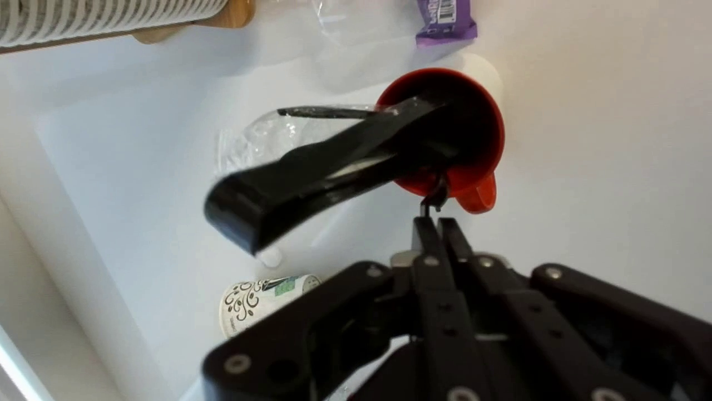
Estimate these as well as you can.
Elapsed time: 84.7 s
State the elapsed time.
84.7 s
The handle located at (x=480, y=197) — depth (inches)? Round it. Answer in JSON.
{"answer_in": 12}
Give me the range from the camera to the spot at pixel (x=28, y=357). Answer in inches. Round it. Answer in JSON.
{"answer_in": 28}
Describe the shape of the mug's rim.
round
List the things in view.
A red mug with black utensils in it, a purple packet, a patterned white paper cup, clear plastic, part of a white basket and a black gripper.
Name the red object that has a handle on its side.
a mug
